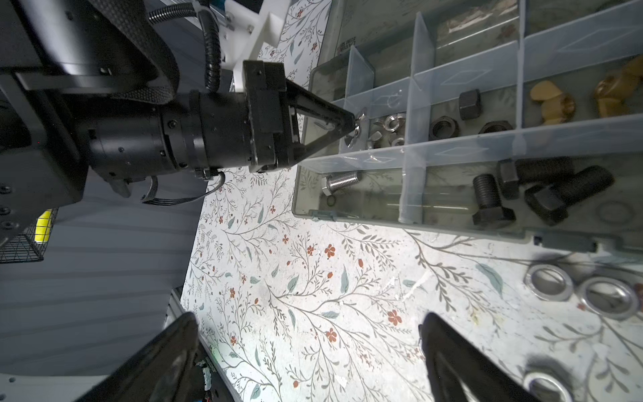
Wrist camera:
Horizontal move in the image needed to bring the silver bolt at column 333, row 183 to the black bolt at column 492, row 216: right.
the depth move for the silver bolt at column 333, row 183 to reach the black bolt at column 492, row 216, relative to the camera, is closer
